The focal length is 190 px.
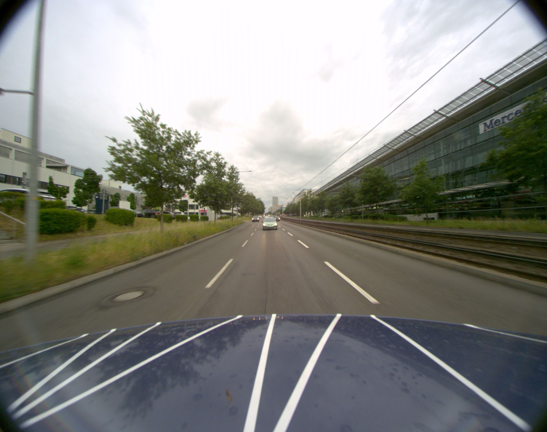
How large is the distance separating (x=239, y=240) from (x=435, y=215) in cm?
4561

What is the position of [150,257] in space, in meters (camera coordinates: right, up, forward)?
(-5.10, -1.60, 7.87)

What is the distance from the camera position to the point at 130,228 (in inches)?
680

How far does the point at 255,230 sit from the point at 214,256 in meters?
13.8

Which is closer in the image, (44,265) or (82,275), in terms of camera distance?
(44,265)

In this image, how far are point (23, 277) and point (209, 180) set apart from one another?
1852cm

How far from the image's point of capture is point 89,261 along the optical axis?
604 cm

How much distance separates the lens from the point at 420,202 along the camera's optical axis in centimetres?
2937

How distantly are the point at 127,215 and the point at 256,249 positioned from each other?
14.2 meters

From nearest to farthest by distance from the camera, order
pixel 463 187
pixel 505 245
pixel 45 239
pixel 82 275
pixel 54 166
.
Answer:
1. pixel 82 275
2. pixel 505 245
3. pixel 45 239
4. pixel 463 187
5. pixel 54 166

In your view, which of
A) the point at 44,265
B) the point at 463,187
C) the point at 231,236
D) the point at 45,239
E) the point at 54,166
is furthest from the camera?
the point at 54,166

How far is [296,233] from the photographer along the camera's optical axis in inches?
711

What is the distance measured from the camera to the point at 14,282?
4.19 meters

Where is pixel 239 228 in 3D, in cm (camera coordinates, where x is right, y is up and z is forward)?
(-486, -144, 2644)

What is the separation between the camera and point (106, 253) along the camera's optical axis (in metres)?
6.62

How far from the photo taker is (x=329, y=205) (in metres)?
62.2

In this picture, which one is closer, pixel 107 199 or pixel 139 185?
pixel 139 185

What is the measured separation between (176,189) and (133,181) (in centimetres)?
216

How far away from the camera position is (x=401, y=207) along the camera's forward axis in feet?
169

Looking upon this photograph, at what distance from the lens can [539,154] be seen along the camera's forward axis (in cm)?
1474

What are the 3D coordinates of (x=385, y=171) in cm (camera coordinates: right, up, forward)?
(2235, 941, 3864)

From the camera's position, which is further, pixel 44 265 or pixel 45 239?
pixel 45 239

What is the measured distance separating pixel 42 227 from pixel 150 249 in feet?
24.0
